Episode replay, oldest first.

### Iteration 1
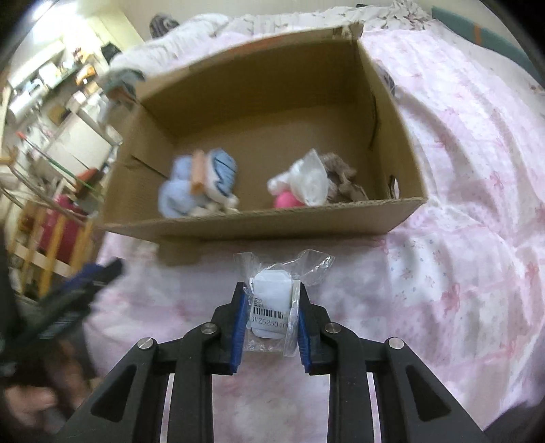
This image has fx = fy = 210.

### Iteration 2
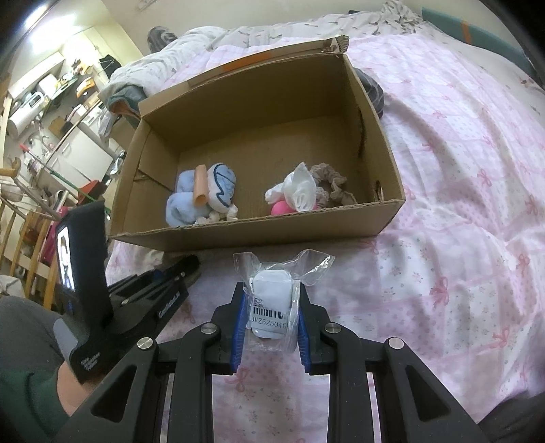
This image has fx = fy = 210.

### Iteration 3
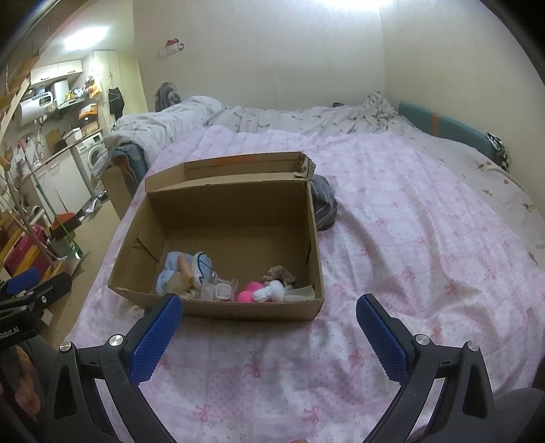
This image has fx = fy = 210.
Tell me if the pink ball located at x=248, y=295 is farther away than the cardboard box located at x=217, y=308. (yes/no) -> yes
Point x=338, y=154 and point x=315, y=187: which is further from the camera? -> Point x=338, y=154 lies farther out.
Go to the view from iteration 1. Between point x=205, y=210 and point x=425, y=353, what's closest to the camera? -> Point x=425, y=353 is in front.
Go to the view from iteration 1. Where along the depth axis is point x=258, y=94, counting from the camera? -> Maybe 21.9 cm.
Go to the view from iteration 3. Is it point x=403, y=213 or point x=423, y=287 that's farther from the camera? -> Point x=403, y=213 is further away.
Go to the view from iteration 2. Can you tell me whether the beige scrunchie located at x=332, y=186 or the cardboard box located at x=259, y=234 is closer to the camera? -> The cardboard box, I think.
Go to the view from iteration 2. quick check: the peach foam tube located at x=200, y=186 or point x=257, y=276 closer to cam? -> I'd say point x=257, y=276.
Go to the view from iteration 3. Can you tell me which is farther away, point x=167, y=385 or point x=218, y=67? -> Point x=218, y=67 is further away.
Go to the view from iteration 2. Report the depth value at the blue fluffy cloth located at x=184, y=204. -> That's 21.7 cm.
